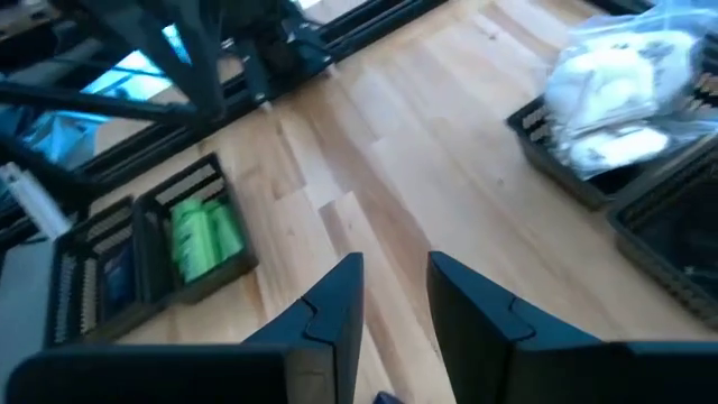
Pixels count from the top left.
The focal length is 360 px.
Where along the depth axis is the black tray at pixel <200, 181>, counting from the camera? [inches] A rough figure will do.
roughly 17 in

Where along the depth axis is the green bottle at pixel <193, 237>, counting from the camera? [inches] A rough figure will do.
roughly 15 in

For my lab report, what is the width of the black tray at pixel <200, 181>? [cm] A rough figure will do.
roughly 11 cm

